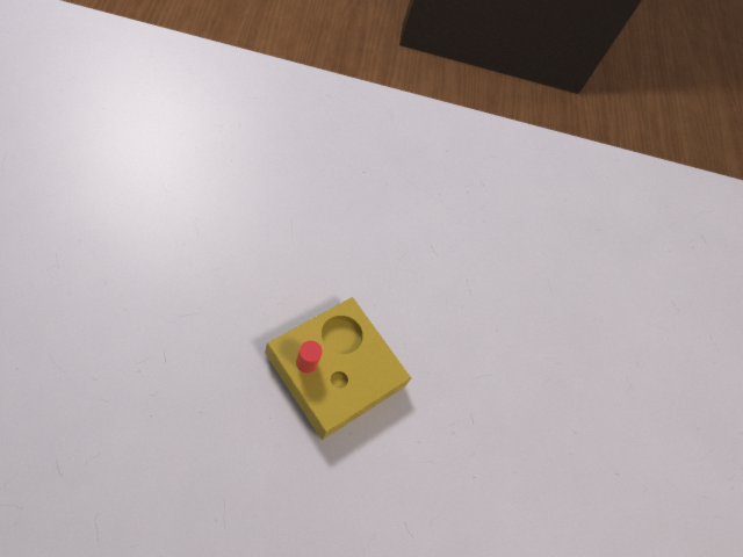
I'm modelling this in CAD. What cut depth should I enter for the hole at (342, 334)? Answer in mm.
6 mm
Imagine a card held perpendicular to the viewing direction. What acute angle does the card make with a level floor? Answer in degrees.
32 deg
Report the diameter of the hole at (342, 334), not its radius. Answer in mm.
24 mm
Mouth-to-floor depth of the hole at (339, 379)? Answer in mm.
4 mm
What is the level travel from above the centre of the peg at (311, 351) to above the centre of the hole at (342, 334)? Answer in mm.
28 mm
